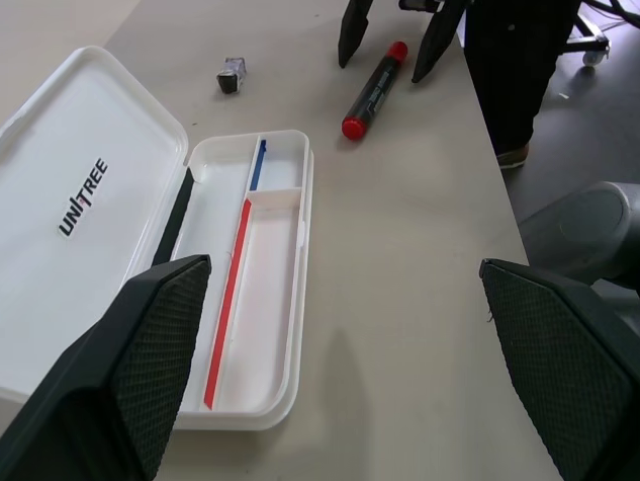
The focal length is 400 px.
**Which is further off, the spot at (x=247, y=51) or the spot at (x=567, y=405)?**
the spot at (x=247, y=51)

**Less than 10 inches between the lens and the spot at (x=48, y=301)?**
yes

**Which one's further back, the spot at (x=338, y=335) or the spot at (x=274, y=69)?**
the spot at (x=274, y=69)

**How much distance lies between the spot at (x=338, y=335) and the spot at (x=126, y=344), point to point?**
5.7 inches

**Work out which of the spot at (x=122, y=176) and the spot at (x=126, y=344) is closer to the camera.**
the spot at (x=126, y=344)

